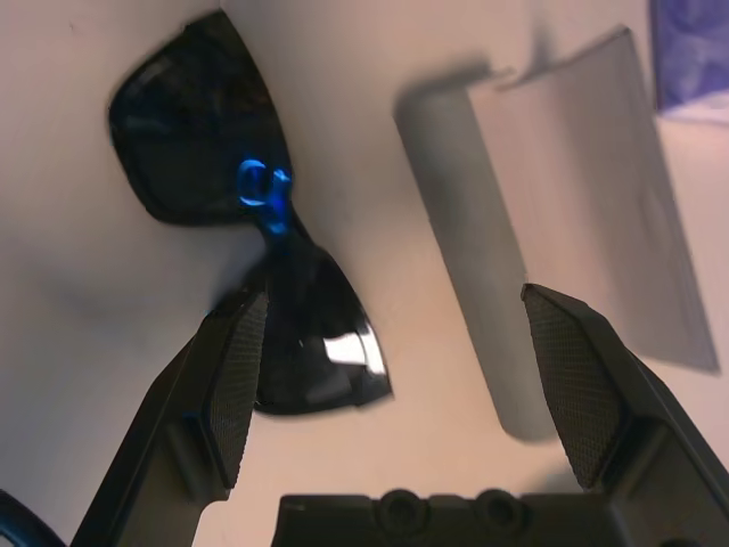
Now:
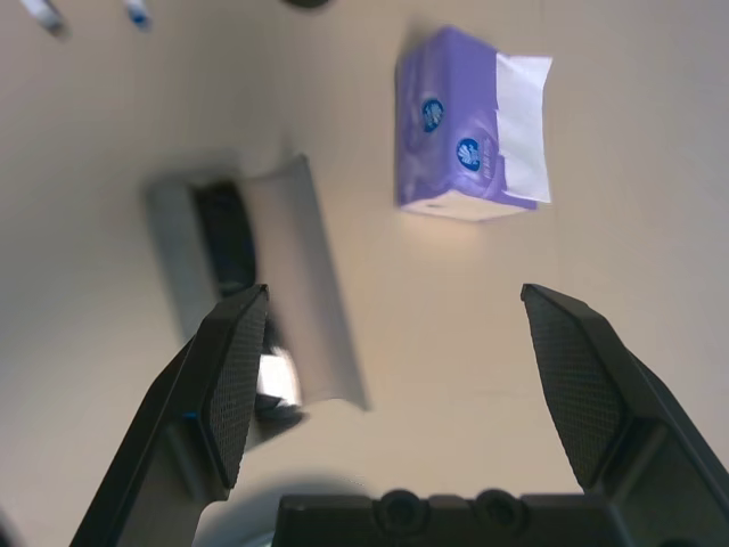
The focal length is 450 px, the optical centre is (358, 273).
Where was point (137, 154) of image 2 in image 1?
[381, 55]
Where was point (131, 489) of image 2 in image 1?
on the gripper
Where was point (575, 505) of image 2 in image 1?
on the gripper
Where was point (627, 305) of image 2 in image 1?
out of view
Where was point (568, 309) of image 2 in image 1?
on the gripper
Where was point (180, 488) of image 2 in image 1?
on the gripper
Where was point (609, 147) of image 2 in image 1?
out of view
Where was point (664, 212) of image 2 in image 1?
out of view
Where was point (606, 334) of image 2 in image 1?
on the gripper
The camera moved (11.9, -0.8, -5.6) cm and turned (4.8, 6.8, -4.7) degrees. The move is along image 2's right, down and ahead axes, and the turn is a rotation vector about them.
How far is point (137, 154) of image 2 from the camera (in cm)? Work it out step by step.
Same point in image 1: (381, 55)
Lens distortion: small
With the camera's turn undone = (381, 55) rotated by (-4.8, -6.8, 4.7) degrees = (343, 100)
Shift in x = 343 - 137 = 206 px
Pixels from centre = 343 - 358 = -15 px
Depth = (focal length × move right - pixels from centre × move ahead) / shift = (450 × 11.9 - (-15) × (-5.6)) / 206 = (5355 - 84) / 206 = 5271 / 206 = 25.6 cm
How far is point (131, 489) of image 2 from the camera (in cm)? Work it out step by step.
Same point in image 1: it moves with the camera, so can't triangulate
Depth ≈ 6.5 cm
